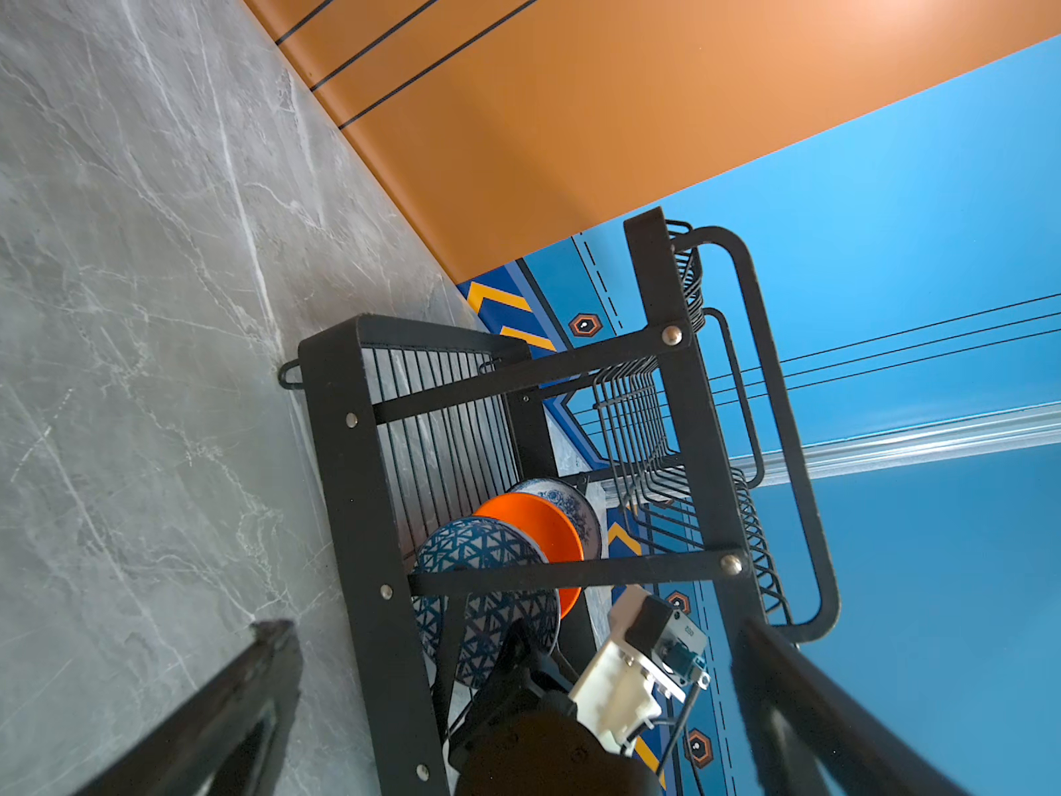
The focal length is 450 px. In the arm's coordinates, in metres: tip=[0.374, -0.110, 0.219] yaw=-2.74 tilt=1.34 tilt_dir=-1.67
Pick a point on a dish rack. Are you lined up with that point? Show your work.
Dish rack: at (424, 396)
Where the gripper would land if lowered vertically: (35, 672)
Offset right in the image ≈ 0.074 m
Offset up in the image ≈ 0.125 m
Image right, in the arm's axes = (cos(yaw), sin(yaw)) = (cos(-2.74), sin(-2.74)) = (-0.920, -0.391)
Image up, in the arm's axes = (-sin(yaw), cos(yaw)) = (0.391, -0.920)
Move = offset right * image right + offset up * image up = 0.074 * (-0.920, -0.391) + 0.125 * (0.391, -0.920) = (-0.019, -0.144) m
Target = tip + move = (0.374, -0.110) + (-0.019, -0.144) = (0.355, -0.254) m
Distance to move = sqrt((-0.019)^2 + (-0.144)^2) = 0.145 m
Lined up (within 0.02 m)? 0.145 >= 0.02, so no
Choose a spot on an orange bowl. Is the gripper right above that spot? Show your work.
Orange bowl: at (534, 515)
Where the gripper would land if lowered vertically: (35, 672)
Offset right in the image ≈ 0.269 m
Offset up in the image ≈ 0.118 m
Image right, in the arm's axes = (cos(yaw), sin(yaw)) = (cos(-2.74), sin(-2.74)) = (-0.920, -0.391)
Image up, in the arm's axes = (-sin(yaw), cos(yaw)) = (0.391, -0.920)
Move = offset right * image right + offset up * image up = 0.269 * (-0.920, -0.391) + 0.118 * (0.391, -0.920) = (-0.201, -0.214) m
Target = tip + move = (0.374, -0.110) + (-0.201, -0.214) = (0.173, -0.324) m
Distance to move = sqrt((-0.201)^2 + (-0.214)^2) = 0.294 m
Lined up (within 0.02 m)? 0.294 >= 0.02, so no
